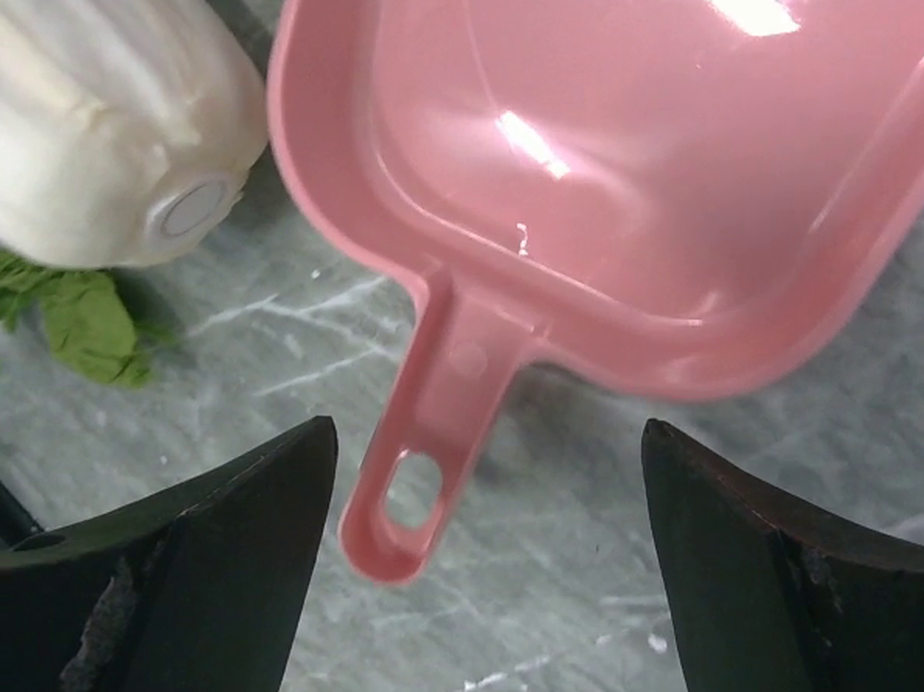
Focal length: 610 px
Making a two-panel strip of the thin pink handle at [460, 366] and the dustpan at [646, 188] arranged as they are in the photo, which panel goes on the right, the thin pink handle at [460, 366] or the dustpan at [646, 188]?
The dustpan
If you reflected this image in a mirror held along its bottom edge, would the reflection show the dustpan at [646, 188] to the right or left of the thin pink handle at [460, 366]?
Right
